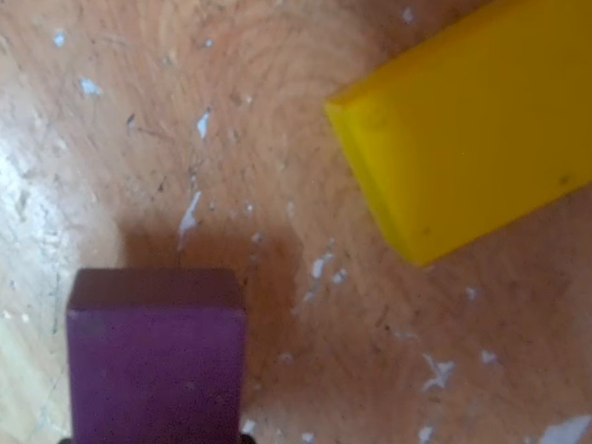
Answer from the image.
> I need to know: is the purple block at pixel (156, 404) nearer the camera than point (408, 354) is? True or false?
True.
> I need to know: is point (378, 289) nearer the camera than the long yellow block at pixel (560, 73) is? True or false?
False.
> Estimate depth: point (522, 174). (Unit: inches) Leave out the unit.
3.6
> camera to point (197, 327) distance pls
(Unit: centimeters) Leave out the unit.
7.5
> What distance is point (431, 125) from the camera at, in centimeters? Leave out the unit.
8.5
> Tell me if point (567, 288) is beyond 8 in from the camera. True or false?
False.
